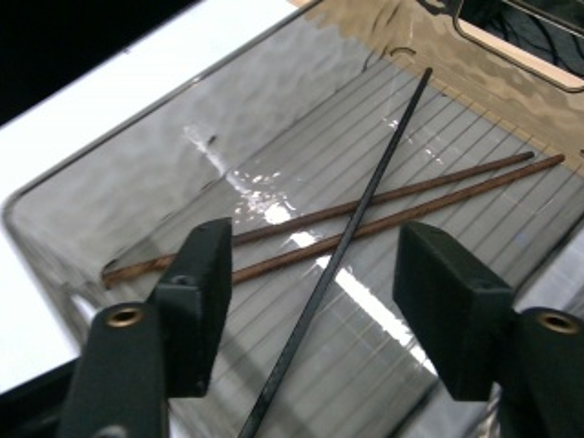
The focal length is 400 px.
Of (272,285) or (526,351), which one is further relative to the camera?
(272,285)

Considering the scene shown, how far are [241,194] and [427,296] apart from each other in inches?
6.38

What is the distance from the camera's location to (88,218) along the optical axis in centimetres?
18.7

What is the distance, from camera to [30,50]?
0.29 meters

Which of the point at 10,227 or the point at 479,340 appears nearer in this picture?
the point at 479,340

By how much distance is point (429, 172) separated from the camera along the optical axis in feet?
0.77

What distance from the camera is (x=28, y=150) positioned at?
26.1 cm

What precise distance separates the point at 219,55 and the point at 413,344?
23.7 cm

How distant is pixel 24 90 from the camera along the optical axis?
0.29 m

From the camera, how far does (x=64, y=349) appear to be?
197mm

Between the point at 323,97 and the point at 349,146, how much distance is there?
4.2cm

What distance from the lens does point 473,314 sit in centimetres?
7.1

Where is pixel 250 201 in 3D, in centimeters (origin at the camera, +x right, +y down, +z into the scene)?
(-2.4, -1.0, 23.2)

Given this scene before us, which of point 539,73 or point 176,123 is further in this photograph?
point 539,73

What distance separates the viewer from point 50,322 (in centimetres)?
20.5

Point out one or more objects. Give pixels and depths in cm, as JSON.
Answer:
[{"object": "bin floor", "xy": [267, 192], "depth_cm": 23.4}, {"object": "black chopstick", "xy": [362, 210], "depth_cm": 22.0}]

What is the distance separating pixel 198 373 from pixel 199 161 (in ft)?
0.53

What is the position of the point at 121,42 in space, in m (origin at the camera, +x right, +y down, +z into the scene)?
(-0.140, -0.144, 0.317)
